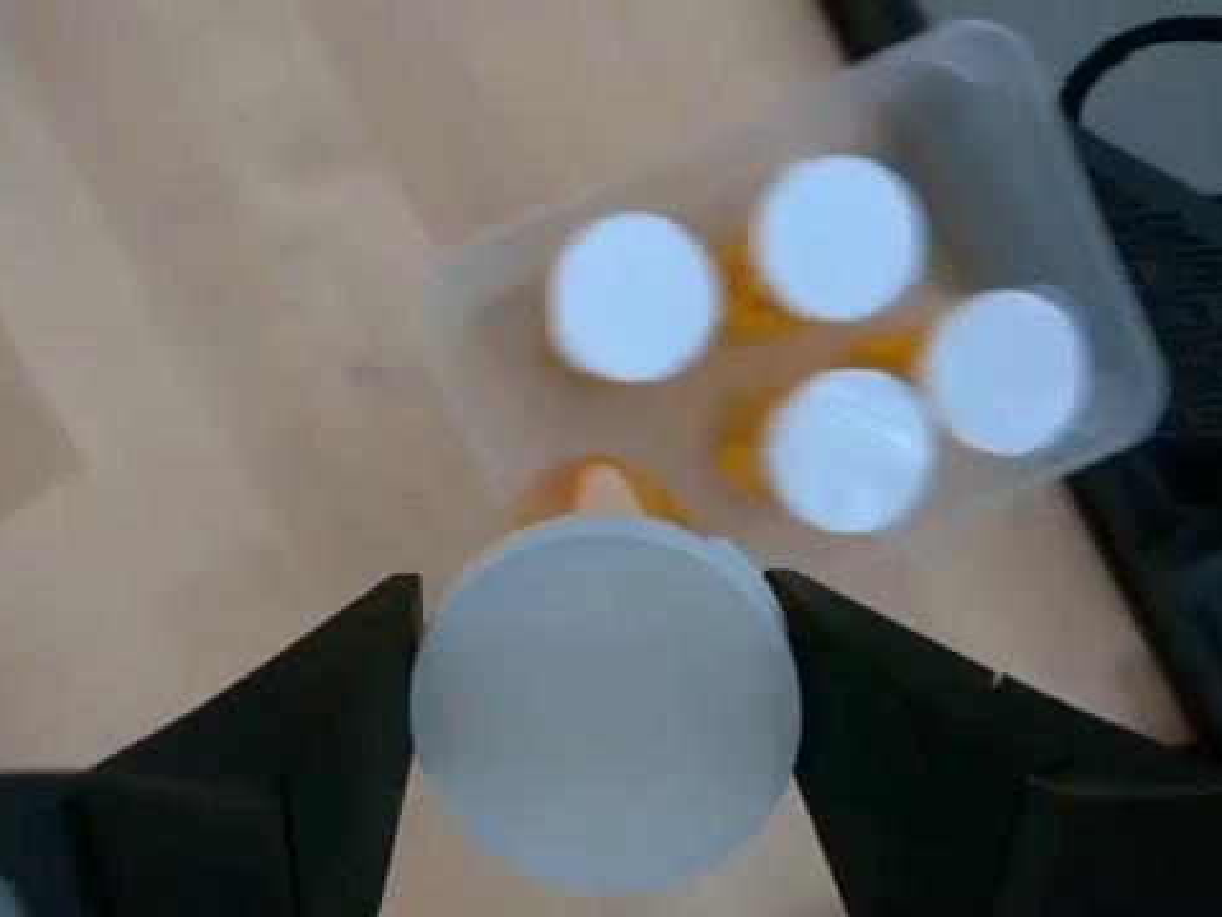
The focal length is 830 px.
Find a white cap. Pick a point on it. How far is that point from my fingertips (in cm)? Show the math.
Where the fingertips would meet: pixel (586, 603), depth ≈ 10.9 cm
White cap: pixel (637, 278), depth ≈ 21.7 cm
Forward = object depth - fingertip depth = 21.7 - 10.9 = 10.8 cm
Right of the fingertips ≈ 2.4 cm
Down from the fingertips ≈ -6.7 cm
Straight-line distance = √(forward² + right² + down²) = √(10.8² + 2.4² + (-6.7)²) = 12.9 cm
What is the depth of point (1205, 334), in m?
0.274
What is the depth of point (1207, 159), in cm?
28.7
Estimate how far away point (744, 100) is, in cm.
28.3
